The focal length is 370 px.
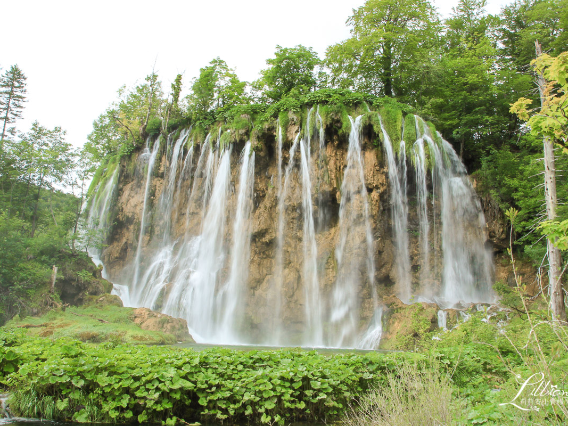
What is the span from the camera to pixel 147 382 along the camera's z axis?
485cm

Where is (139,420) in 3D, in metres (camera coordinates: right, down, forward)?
(-1.82, 2.63, 4.66)

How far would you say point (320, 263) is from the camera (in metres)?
18.2

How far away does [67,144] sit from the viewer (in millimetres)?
26543

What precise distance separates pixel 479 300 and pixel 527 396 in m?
18.1

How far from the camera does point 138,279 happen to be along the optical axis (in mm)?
23419

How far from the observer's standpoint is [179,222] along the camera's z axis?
939 inches

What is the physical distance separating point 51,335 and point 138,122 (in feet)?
82.7

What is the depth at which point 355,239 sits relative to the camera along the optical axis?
17919mm

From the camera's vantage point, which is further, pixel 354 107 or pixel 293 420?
pixel 354 107

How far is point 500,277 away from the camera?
62.6 feet

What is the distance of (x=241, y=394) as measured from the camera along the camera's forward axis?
4.77 m

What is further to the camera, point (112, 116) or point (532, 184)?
point (112, 116)

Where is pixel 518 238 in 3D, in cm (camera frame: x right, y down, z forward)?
(1286, 139, 2049)

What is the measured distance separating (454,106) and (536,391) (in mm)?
24514

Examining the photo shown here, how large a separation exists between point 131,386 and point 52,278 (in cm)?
1852

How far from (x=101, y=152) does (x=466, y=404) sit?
39.8 meters

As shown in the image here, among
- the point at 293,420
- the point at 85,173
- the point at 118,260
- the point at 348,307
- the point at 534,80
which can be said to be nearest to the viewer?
the point at 293,420

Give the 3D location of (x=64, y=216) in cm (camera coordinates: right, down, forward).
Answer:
(-1569, 24, 2623)

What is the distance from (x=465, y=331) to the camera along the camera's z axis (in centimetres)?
810

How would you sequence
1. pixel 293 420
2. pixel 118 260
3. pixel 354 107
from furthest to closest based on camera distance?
pixel 118 260
pixel 354 107
pixel 293 420

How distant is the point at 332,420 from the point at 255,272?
14375 mm
